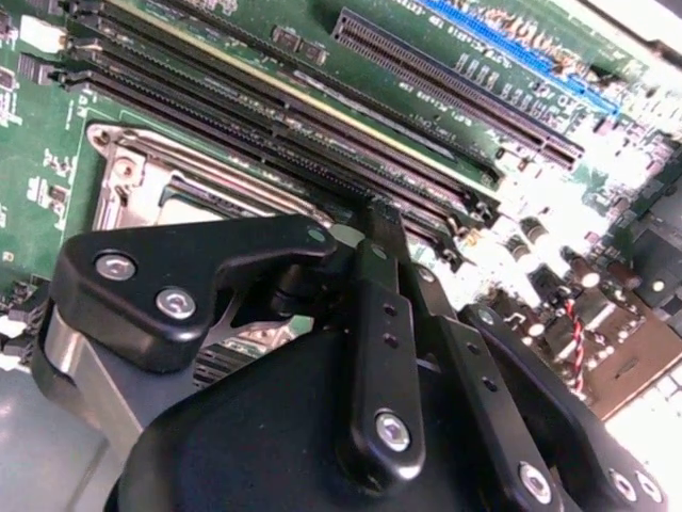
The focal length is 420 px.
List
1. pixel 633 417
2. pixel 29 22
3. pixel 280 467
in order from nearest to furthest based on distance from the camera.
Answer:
pixel 280 467, pixel 29 22, pixel 633 417

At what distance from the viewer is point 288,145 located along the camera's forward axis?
142 millimetres

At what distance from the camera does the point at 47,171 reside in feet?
0.498

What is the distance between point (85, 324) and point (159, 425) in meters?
0.024

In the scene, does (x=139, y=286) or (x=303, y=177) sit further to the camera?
(x=303, y=177)

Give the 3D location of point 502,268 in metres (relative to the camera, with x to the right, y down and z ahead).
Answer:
(0.066, 0.006, 0.170)

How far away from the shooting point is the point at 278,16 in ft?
0.415

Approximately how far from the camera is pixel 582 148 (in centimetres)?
13.6

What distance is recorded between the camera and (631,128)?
0.143 metres

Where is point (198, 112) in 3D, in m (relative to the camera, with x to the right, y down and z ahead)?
(-0.047, -0.047, 0.139)

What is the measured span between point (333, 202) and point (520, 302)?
9.1cm

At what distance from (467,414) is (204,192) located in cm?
11.5

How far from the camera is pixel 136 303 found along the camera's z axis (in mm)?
68

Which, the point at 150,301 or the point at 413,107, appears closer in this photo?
the point at 150,301

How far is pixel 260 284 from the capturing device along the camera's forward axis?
0.110 m

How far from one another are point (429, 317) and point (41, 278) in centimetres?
16.4

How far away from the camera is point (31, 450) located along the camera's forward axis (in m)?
0.169

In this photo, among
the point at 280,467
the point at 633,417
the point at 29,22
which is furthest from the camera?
the point at 633,417

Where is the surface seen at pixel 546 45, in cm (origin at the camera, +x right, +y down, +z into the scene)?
(4.8, -4.8, 9.7)

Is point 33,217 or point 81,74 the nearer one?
point 81,74

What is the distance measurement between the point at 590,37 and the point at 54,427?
22.7 cm

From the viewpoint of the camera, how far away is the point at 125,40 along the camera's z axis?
0.128 meters

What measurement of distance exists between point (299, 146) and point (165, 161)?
0.154 ft
